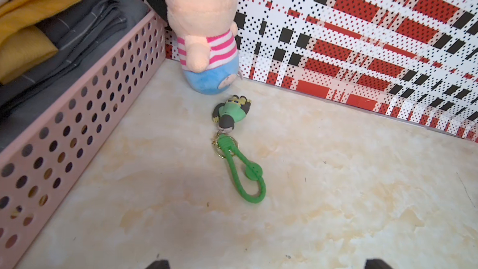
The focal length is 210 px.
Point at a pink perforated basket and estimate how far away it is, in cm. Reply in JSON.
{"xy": [27, 182], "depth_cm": 14.5}
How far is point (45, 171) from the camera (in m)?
0.158
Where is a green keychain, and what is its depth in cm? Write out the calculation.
Pixel: (231, 111)
Edge pixels: (227, 100), (245, 199)
Apparent size = sqrt((245 - 227)^2 + (199 - 100)^2) = 101 px
True size ≈ 12.8 cm
Distance from the camera = focal length * true size / apparent size = 210 * 12.8 / 101 = 26.6 cm
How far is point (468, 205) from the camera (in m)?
0.354
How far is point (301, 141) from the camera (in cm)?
32.1
